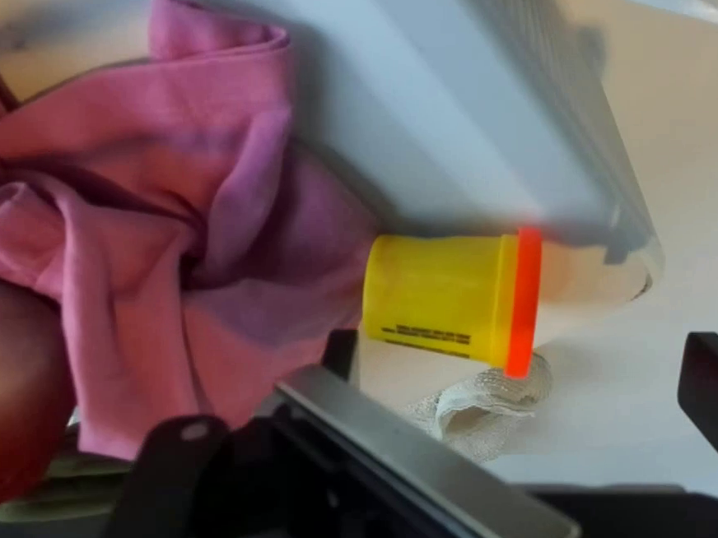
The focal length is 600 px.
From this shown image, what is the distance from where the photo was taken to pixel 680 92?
0.31m

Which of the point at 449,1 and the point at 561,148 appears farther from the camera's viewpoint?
the point at 561,148

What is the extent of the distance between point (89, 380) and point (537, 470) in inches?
21.97

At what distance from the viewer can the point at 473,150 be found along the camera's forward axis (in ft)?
0.64

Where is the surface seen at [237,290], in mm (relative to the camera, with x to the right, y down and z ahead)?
(-39, 7, 202)

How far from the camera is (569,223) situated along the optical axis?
21.4 cm

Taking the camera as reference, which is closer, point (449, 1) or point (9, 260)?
point (449, 1)

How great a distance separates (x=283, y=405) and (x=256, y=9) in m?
0.11

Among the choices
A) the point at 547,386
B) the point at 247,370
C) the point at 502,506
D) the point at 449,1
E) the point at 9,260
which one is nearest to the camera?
the point at 502,506

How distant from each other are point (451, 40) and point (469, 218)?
0.225ft

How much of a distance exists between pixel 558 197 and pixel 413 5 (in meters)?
0.08

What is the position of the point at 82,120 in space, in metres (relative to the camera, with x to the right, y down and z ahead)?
(-0.079, -0.043, 0.182)

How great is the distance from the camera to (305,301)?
213 millimetres

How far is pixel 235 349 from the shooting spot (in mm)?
205

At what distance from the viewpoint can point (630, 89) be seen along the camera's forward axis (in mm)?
310

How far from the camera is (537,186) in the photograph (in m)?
0.20

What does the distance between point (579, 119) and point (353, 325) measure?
112mm

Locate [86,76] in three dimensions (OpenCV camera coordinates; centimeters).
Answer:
(-7.7, -5.4, 17.8)

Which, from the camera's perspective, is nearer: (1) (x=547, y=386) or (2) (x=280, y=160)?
(2) (x=280, y=160)

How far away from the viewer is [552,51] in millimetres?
201

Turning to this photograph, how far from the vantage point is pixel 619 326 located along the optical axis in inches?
17.82

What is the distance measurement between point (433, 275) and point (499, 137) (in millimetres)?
50

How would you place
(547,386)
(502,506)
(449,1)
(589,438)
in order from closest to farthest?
(502,506) → (449,1) → (547,386) → (589,438)
